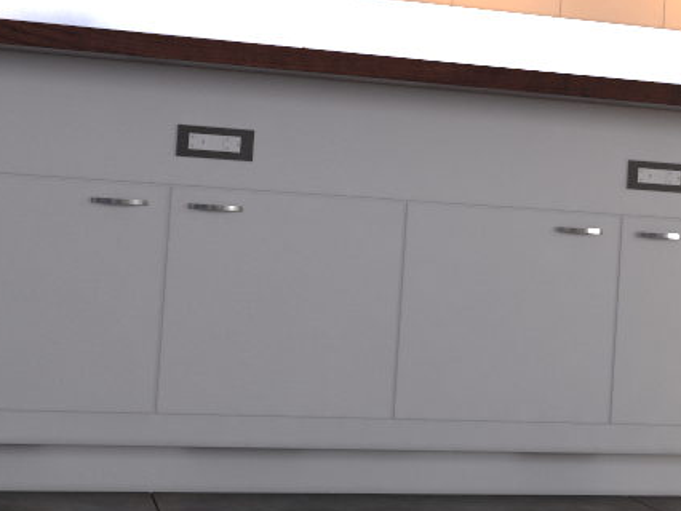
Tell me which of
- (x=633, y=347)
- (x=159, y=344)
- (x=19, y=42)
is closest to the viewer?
(x=19, y=42)

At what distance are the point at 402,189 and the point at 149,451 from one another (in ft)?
2.57

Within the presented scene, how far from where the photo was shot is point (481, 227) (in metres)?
3.17

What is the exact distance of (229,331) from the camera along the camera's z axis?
3.06 metres

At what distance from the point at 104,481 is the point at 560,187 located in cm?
119

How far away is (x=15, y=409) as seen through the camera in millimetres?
2975

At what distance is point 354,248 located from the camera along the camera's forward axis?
3113 millimetres

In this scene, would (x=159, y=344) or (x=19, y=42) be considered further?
(x=159, y=344)

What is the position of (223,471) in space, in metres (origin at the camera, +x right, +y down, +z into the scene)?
(-0.25, 0.47, 3.13)

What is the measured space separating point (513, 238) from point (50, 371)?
1045mm

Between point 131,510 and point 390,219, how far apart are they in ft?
2.69

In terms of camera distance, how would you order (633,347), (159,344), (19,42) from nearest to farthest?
(19,42)
(159,344)
(633,347)

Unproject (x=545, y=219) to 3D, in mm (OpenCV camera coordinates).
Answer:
(468, -82, 3203)

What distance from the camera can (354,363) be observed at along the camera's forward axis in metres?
3.12

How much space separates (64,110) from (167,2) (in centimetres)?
300

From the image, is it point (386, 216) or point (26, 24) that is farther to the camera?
point (386, 216)

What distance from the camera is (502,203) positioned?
10.4 feet

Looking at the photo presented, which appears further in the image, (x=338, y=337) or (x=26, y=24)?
(x=338, y=337)

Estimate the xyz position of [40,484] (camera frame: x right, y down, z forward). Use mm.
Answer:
(-623, 478, 3050)

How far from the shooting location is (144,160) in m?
3.01

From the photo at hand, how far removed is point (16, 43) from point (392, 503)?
4.08ft

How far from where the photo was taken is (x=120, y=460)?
3083mm

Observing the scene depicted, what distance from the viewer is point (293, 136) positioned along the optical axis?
3.08 m
